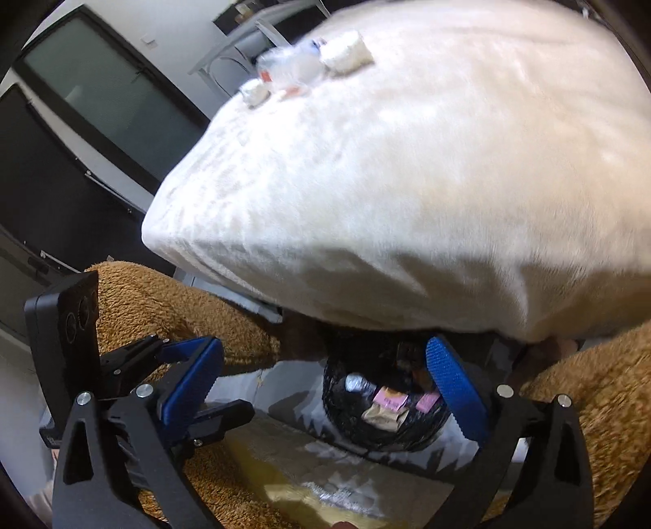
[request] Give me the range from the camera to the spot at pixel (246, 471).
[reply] About 22.2 centimeters.
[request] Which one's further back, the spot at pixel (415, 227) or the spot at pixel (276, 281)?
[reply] My answer is the spot at pixel (276, 281).
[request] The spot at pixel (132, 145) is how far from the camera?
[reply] 103.0 centimeters or so.
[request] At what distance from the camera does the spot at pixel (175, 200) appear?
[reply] Approximately 30.6 centimeters.
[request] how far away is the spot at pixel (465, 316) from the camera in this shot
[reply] 17.3 centimeters or so.
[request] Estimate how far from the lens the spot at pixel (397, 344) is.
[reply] 51.0 centimeters from the camera.
